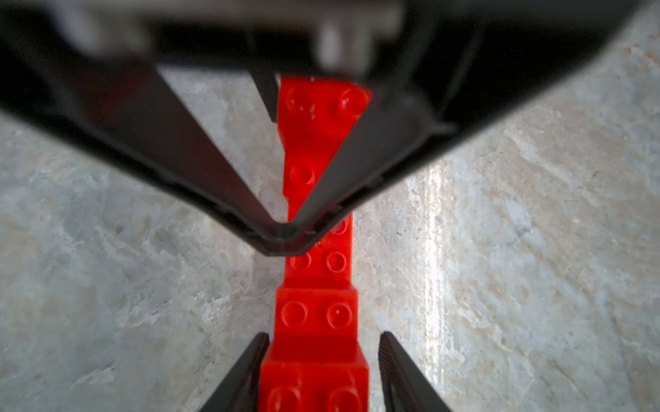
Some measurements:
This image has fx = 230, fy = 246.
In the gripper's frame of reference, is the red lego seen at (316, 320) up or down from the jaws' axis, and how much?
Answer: Shift 0.8 inches up to line up.
